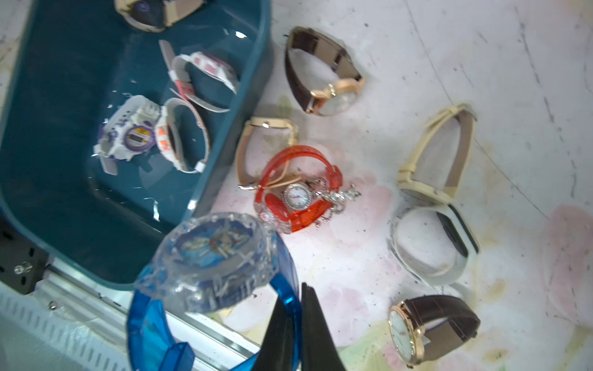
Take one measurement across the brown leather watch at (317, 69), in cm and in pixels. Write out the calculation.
Real size ≈ 5.4 cm
Edges: (290, 87), (346, 51)
Size in pixels = sqrt((346 - 290)^2 + (87 - 51)^2) = 67 px
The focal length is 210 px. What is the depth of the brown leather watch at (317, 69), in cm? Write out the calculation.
Depth = focal length * real size / size in pixels = 210 * 5.4 / 67 = 16.9 cm
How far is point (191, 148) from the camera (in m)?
0.205
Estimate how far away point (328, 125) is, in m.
0.192
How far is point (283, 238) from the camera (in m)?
0.206
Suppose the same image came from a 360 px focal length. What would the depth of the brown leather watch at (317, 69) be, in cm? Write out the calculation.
Depth = focal length * real size / size in pixels = 360 * 5.4 / 67 = 29.0 cm
